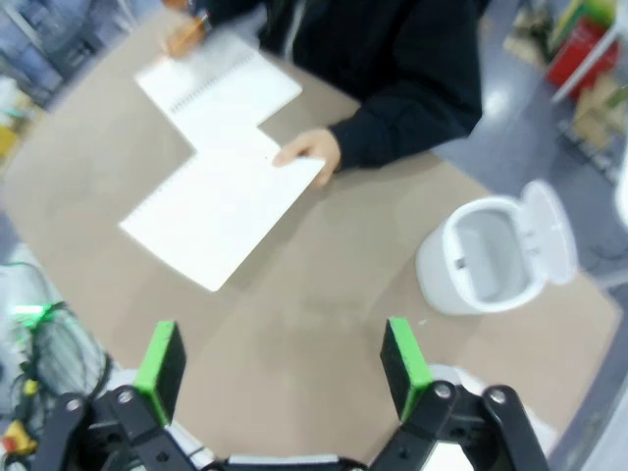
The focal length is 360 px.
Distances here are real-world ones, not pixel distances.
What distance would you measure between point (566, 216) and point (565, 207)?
0.147ft

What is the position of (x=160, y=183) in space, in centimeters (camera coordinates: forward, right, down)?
(55.7, -25.9, -10.2)

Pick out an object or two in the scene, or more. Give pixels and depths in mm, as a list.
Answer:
- person (412, 93): 491 mm

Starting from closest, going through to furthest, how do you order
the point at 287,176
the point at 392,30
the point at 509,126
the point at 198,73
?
the point at 287,176 < the point at 392,30 < the point at 198,73 < the point at 509,126

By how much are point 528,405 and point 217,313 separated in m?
0.505

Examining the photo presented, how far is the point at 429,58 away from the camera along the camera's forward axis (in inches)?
17.73

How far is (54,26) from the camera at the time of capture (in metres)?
1.261

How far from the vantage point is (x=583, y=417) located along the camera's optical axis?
1180 millimetres

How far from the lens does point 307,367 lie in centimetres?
48.5

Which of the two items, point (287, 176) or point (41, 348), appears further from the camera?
point (41, 348)

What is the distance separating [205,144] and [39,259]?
0.395 metres

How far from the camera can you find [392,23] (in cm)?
44.7

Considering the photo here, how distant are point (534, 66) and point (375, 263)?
6.412 feet

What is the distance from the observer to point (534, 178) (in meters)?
1.459

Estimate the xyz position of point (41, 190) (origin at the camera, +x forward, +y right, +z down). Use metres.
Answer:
(0.569, -0.554, -0.109)

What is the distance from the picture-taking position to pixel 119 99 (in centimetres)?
60.6

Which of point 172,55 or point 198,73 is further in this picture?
point 198,73

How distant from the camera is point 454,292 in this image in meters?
0.389
